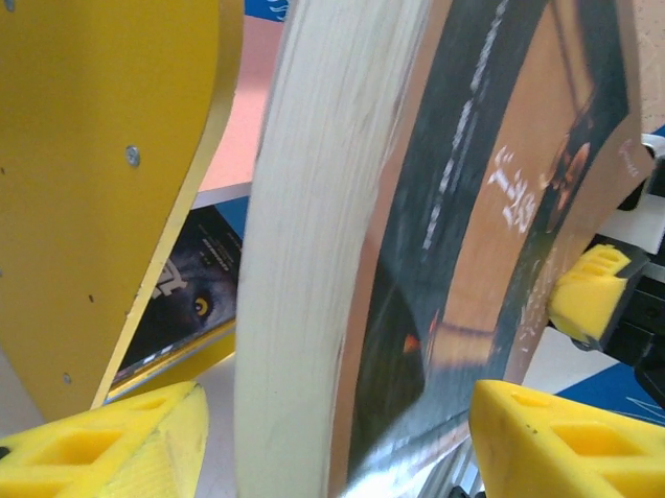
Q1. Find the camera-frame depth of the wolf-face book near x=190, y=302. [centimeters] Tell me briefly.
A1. 42.2 cm, roughly.

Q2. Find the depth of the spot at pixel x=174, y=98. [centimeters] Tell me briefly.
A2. 17.7 cm, roughly.

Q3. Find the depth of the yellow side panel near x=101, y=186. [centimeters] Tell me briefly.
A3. 23.3 cm, roughly.

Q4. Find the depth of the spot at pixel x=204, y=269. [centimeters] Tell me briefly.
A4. 45.6 cm, roughly.

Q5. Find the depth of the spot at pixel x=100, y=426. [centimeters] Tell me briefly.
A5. 7.1 cm, roughly.

